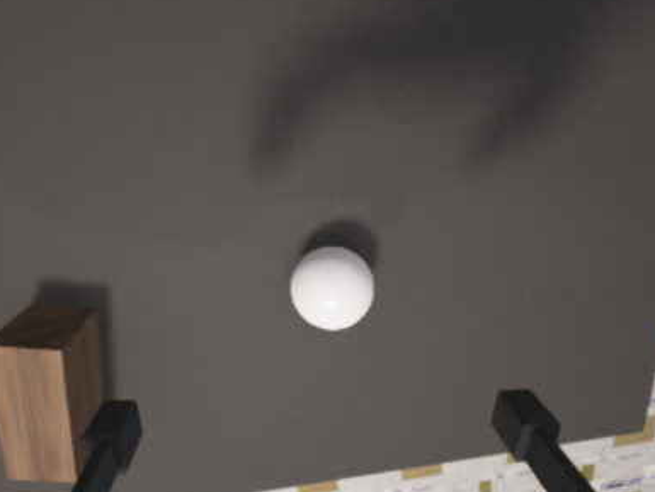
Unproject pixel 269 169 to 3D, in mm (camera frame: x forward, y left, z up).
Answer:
(236, 36, 45)

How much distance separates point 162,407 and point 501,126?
0.300 m

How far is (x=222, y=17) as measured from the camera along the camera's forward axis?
0.677ft

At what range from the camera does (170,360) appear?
27.0 cm

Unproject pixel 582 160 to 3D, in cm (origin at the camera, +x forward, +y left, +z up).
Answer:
(26.1, -15.5, 5.1)

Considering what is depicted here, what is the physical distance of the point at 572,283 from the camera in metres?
0.291

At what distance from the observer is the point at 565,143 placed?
10.09 inches

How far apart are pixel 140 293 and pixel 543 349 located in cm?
29.4

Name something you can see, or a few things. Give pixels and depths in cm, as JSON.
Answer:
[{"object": "block", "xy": [45, 389], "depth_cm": 21.1}, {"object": "ball", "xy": [332, 288], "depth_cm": 21.5}]

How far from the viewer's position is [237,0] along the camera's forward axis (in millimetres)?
205

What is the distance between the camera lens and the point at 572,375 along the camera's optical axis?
32.1cm

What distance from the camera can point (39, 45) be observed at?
0.647 feet

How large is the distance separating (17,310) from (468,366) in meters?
0.322

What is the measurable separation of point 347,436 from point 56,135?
0.294m

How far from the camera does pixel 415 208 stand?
257 millimetres

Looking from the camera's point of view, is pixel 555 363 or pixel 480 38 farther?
pixel 555 363
